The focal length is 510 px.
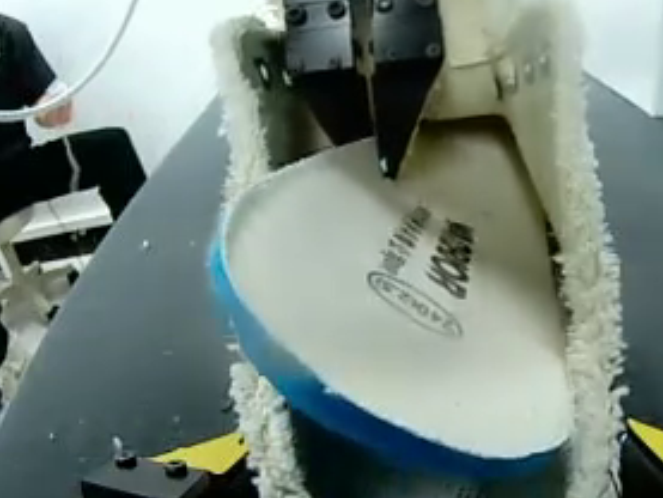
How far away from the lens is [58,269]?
175.4cm

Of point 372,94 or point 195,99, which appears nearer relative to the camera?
point 372,94

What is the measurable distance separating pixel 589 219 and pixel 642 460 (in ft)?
0.166

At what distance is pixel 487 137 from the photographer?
158 mm

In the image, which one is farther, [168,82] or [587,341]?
[168,82]

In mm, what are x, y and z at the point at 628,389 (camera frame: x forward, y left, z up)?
(126, -85, -42)

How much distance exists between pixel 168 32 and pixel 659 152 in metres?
1.598

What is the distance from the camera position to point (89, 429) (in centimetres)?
14.9

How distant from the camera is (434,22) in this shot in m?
0.134

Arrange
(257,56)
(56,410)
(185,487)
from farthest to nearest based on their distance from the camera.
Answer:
(56,410), (257,56), (185,487)

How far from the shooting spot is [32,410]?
16.0 centimetres

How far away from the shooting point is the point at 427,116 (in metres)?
0.162

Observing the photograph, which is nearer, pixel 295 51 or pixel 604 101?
pixel 295 51

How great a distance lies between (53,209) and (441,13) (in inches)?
82.35

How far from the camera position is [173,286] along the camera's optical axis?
0.692 feet

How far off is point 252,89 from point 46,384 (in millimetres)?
138

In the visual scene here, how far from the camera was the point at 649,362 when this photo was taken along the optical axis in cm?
13.2

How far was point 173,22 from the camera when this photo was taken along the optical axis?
1.487 meters

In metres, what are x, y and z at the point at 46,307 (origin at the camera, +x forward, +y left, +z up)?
(1.587, 1.029, -0.195)

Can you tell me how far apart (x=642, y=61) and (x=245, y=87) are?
0.324m

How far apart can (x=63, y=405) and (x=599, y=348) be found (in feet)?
0.565

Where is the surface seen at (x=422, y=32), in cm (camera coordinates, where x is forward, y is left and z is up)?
(13.4, -2.4, 6.2)

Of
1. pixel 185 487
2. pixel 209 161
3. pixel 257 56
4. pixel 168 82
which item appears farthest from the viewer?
pixel 168 82
